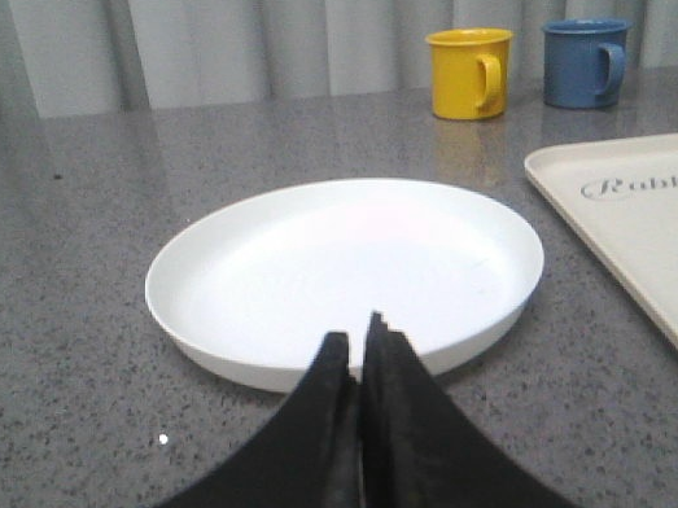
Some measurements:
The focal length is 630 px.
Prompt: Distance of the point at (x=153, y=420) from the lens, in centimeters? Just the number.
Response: 23.8

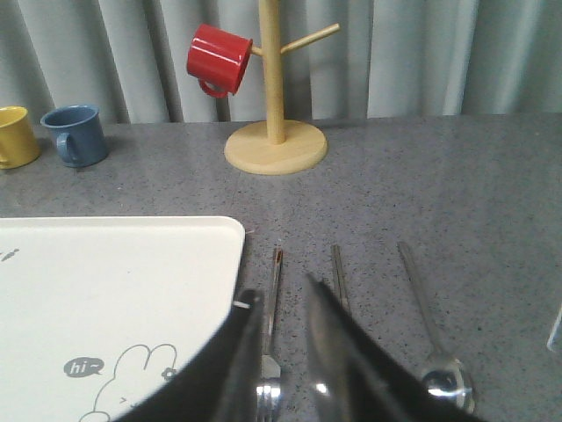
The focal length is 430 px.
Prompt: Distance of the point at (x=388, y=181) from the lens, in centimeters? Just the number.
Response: 54.5

